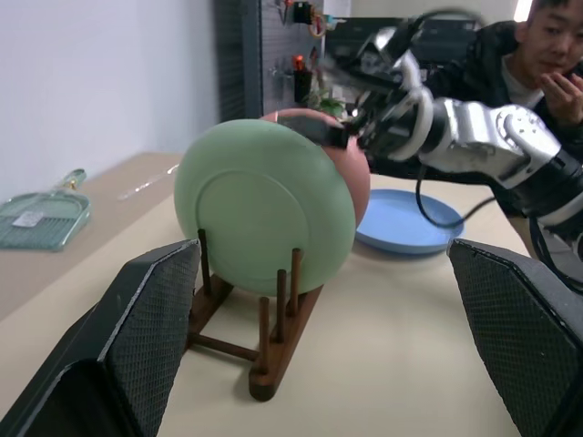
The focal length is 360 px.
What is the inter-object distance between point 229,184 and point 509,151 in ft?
0.821

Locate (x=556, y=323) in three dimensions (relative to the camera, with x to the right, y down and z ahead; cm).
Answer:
(4.5, 1.8, 6.1)

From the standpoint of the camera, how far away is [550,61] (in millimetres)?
836

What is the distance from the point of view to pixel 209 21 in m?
1.062

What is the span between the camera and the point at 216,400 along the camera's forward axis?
286mm

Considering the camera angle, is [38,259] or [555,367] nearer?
[555,367]

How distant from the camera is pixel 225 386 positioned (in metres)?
0.297

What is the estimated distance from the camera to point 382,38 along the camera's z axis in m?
0.278

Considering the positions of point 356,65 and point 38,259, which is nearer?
point 356,65

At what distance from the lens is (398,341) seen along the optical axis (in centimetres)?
34.8

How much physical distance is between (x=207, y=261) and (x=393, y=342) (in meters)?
0.200

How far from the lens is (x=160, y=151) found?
91.6 centimetres

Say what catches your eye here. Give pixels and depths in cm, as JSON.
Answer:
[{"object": "person", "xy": [547, 46], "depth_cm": 83.0}, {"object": "rack", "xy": [274, 356], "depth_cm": 30.4}, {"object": "green plate", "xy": [265, 219], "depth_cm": 31.9}]

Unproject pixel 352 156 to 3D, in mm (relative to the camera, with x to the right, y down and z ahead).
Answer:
(62, -65, 362)

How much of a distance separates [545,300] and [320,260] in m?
0.260

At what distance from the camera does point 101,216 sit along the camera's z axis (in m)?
0.567

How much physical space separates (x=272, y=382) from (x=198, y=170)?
0.623 ft
